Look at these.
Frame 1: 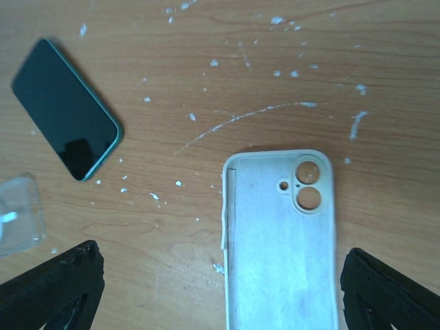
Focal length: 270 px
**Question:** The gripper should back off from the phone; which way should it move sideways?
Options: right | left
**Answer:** right

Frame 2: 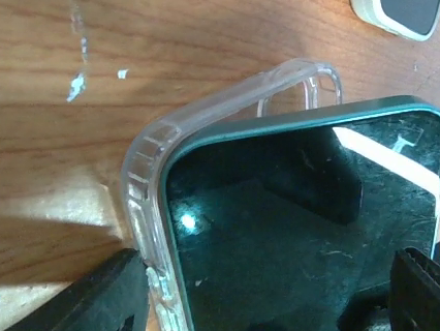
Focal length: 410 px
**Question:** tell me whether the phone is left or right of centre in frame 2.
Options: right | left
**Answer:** right

